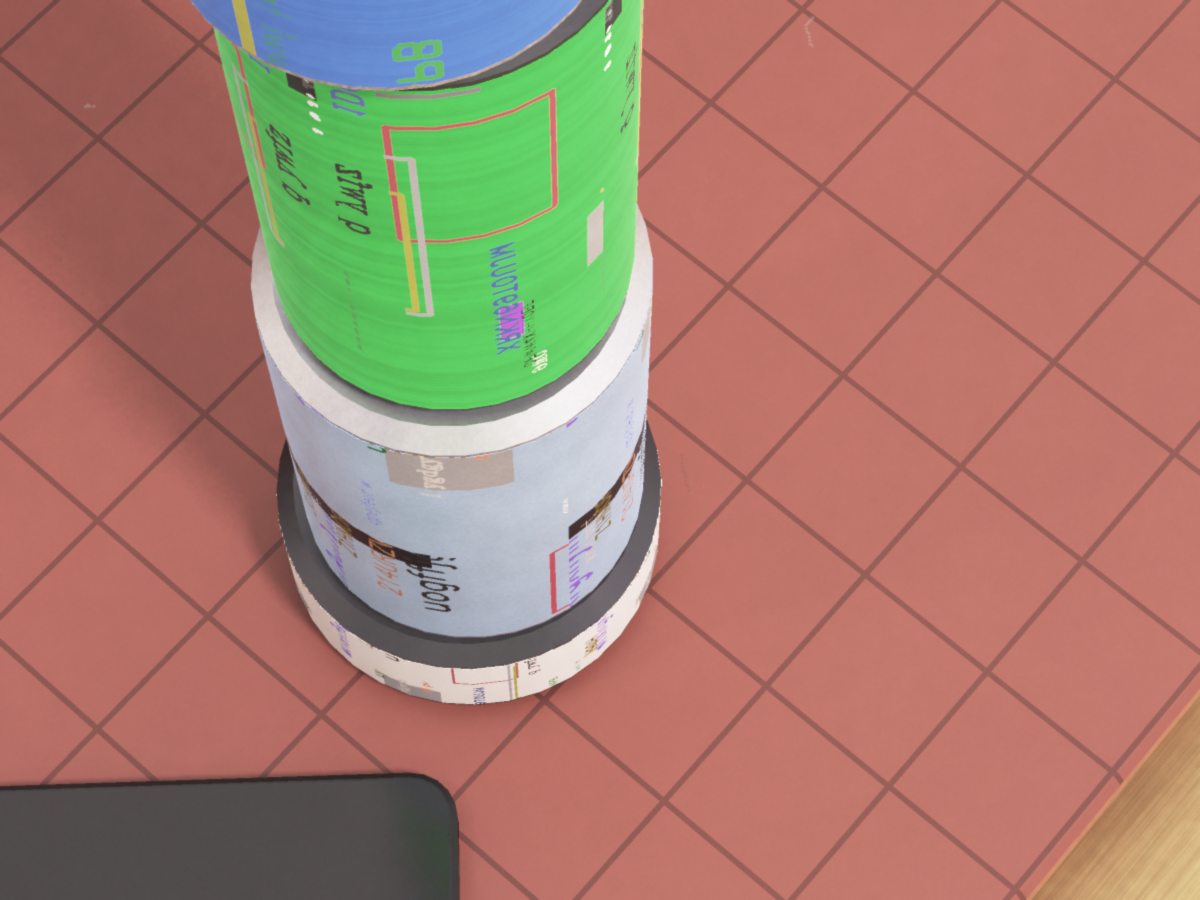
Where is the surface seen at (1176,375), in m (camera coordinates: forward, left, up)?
(0.660, -0.137, 0.018)

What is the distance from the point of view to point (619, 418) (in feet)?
1.73

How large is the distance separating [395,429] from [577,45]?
4.74 inches

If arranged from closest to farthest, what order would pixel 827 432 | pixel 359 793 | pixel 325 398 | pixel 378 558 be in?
pixel 325 398 → pixel 378 558 → pixel 359 793 → pixel 827 432

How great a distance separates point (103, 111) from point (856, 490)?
208 mm

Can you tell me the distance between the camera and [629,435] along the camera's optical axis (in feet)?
1.78

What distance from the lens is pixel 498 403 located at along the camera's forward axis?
49.3cm

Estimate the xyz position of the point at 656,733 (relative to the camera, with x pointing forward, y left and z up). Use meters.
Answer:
(0.626, -0.013, -0.064)

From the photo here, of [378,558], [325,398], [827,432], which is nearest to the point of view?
[325,398]

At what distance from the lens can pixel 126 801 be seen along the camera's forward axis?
2.006ft

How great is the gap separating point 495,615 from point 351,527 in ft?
0.15

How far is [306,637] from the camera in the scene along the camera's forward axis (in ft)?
2.08

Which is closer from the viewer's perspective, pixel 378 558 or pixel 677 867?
pixel 378 558

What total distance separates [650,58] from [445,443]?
221mm

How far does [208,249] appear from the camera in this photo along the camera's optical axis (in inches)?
26.47

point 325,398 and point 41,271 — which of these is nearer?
point 325,398

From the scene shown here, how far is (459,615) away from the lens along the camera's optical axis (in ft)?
1.90

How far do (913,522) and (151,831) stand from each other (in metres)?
0.19

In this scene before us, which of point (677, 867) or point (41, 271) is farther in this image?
point (41, 271)

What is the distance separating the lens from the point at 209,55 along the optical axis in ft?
2.27

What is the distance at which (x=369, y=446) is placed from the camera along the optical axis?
1.649 feet

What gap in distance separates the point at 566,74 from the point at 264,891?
261 mm

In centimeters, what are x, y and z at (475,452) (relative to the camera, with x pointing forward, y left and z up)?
(49.9, 2.2, 0.0)
